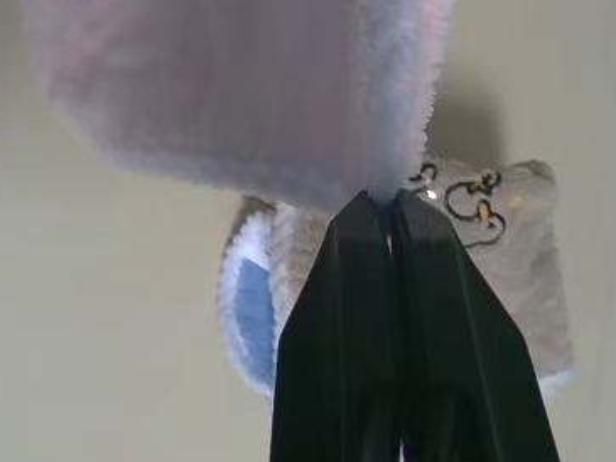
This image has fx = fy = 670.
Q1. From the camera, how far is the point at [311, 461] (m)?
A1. 0.077 m.

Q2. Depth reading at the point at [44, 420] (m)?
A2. 0.308 m or so.

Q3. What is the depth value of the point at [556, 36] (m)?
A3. The camera is 0.356 m from the point at [556, 36].

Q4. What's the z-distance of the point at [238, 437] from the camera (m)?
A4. Its depth is about 0.358 m.

